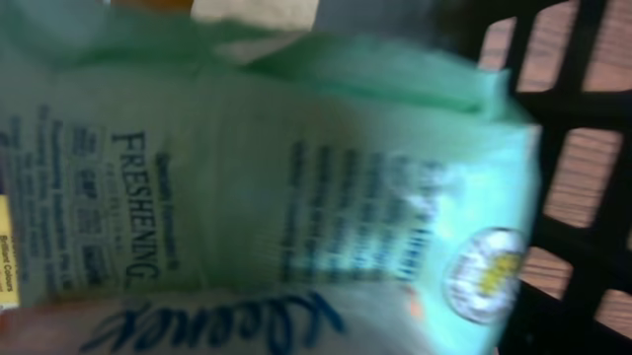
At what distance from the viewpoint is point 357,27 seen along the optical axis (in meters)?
0.139

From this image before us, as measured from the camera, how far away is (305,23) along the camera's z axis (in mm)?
134
